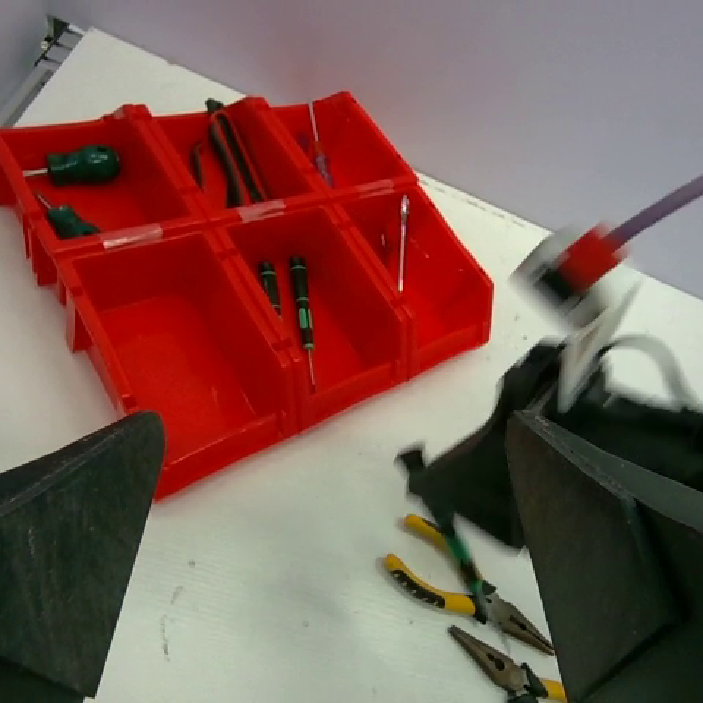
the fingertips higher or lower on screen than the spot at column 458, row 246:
lower
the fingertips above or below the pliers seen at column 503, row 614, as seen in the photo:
above
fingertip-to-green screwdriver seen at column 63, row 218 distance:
16 inches
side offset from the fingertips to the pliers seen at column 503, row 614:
5 inches to the right
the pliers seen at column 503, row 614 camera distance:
18 inches
